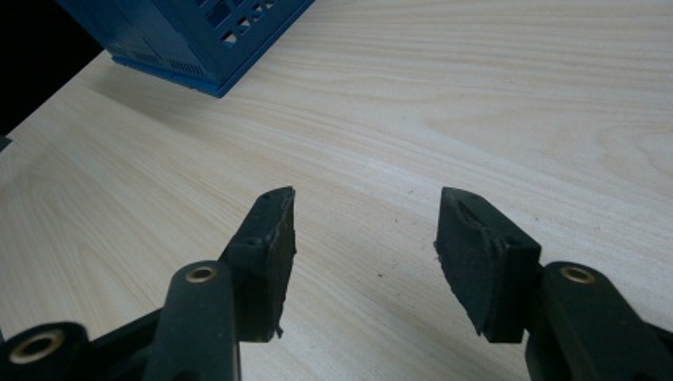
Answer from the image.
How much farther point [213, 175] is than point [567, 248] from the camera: 10.2 cm.
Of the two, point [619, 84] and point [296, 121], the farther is point [296, 121].
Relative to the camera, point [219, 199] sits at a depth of 21.9 cm.
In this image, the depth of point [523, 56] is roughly 19.1 cm.
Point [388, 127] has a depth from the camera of 20.0 cm.
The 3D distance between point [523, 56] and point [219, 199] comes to 19.7 cm.
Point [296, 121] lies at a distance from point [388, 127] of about 6.7 cm.
